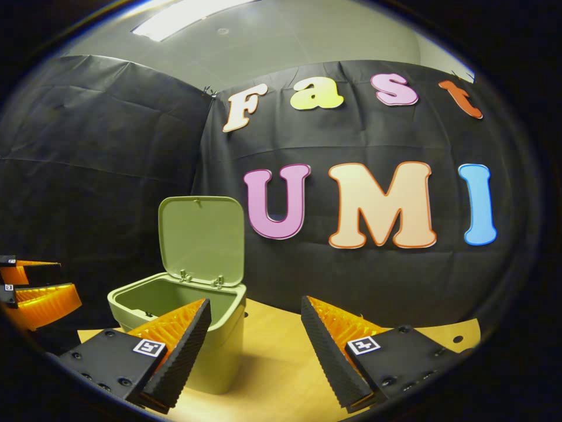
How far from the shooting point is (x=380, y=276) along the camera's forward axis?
0.514 meters

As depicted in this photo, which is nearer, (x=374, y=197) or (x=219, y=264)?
(x=219, y=264)

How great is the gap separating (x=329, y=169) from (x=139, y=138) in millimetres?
845

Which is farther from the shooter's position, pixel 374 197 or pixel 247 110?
pixel 247 110

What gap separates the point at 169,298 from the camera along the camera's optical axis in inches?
12.57

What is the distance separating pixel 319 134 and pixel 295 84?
0.401m

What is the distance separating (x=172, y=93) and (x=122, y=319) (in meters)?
1.173

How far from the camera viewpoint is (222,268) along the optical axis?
1.127 feet

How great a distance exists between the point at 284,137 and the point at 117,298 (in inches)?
31.55

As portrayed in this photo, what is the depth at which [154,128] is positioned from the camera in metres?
0.676

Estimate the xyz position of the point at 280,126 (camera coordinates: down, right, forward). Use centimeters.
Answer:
(-42.2, 0.9, 74.3)

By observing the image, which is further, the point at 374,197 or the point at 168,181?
the point at 168,181

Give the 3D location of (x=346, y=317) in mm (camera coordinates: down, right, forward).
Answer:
(84, 49, 106)

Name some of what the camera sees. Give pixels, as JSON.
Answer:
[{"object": "bin", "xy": [210, 357]}]

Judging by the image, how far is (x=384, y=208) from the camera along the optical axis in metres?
0.536

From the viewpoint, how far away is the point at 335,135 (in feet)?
2.082

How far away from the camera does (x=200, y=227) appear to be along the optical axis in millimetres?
341

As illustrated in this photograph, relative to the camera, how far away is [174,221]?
0.338 meters
